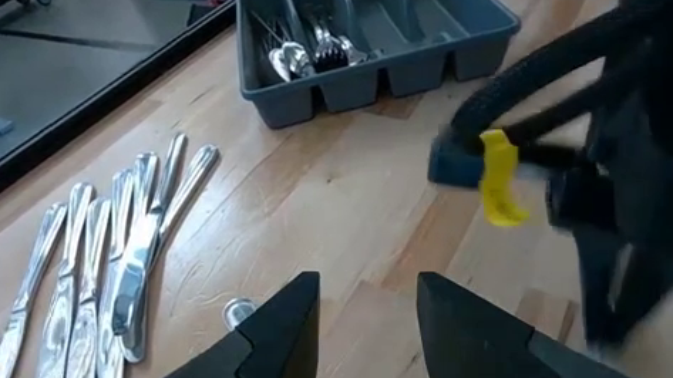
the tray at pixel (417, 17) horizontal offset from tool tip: Right 3 inches.
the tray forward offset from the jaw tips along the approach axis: 17 inches.
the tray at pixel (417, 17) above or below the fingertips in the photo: Above.
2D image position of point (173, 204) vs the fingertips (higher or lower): Higher.
